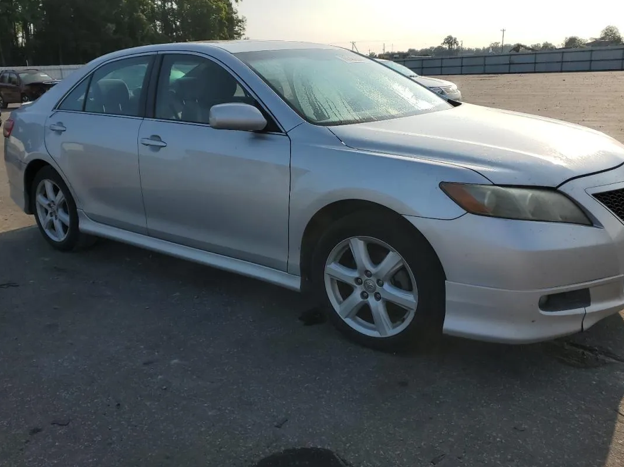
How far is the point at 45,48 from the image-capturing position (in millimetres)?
57094

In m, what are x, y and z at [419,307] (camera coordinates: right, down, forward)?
(0.53, 0.37, 3.21)

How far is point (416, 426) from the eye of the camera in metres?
2.81

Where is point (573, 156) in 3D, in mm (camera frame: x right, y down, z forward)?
(1310, -388, 3251)

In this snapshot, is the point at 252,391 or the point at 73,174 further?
the point at 73,174

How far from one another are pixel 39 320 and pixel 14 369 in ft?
2.20

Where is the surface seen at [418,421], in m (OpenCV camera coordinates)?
(0.46, 0.82, 2.84)

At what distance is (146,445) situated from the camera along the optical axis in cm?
273

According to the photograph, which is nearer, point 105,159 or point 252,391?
point 252,391

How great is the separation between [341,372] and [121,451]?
1.13m

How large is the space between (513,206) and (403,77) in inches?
81.5

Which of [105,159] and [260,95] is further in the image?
[105,159]

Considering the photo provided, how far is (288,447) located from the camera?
268 centimetres

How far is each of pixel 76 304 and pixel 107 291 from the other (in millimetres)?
282

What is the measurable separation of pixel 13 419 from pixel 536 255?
2.48 meters

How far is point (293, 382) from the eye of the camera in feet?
10.5

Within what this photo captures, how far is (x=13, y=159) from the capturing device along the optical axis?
561 cm

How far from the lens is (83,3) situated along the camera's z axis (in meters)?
56.3

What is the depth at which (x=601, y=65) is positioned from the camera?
45597mm

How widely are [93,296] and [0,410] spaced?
1.48 meters

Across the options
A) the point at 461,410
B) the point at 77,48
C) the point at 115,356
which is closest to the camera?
the point at 461,410

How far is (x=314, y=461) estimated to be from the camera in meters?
2.58

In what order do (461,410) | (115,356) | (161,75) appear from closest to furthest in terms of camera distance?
(461,410), (115,356), (161,75)
